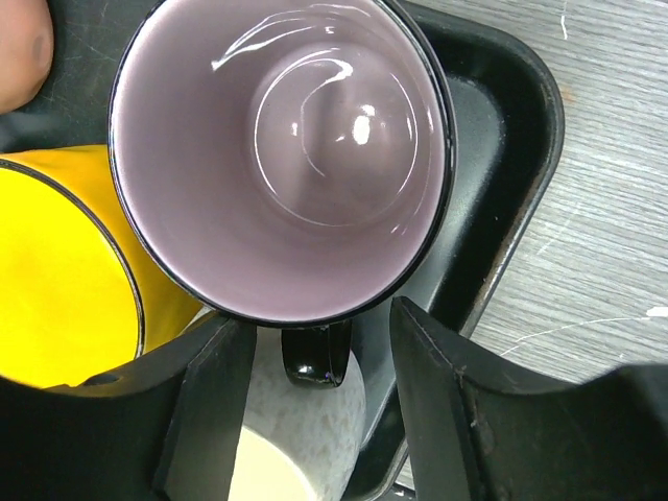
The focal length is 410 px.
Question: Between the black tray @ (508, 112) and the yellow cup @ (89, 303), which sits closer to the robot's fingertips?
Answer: yellow cup

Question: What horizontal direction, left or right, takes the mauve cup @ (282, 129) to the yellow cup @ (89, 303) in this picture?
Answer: left

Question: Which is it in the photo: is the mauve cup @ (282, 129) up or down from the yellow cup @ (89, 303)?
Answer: up

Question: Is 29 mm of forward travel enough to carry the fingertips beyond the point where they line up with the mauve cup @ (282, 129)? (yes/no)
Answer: No

